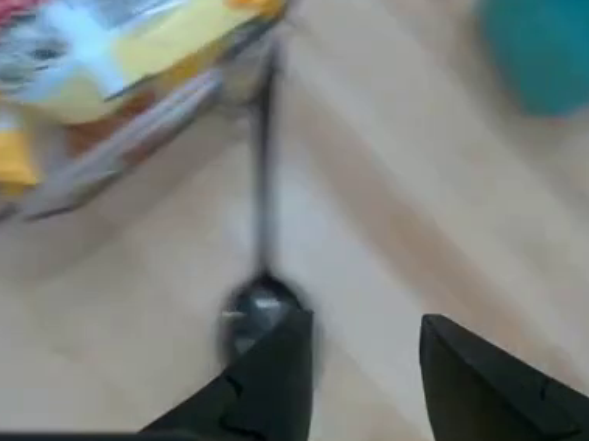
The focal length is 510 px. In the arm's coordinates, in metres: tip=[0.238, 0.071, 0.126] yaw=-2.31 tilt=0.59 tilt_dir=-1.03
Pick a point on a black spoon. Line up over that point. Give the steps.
Black spoon: at (264, 300)
Going straight down, the gripper lands at: (287, 344)
Offset right in the picture ≈ -0.013 m
Offset up in the picture ≈ 0.020 m
Picture right, in the arm's axes = (cos(yaw), sin(yaw)) = (cos(-2.31), sin(-2.31)) = (-0.674, -0.739)
Picture up, in the arm's axes = (-sin(yaw), cos(yaw)) = (0.739, -0.674)
Move = offset right × picture right + offset up × picture up = -0.013 × (-0.674, -0.739) + 0.020 × (0.739, -0.674) = (0.024, -0.004) m
Goal = tip + move = (0.238, 0.071) + (0.024, -0.004) = (0.262, 0.067) m
Length of the move = √(0.024² + (-0.004)²) = 0.024 m
Lined up already (within 0.02 m)? 0.024 ≥ 0.02, so no
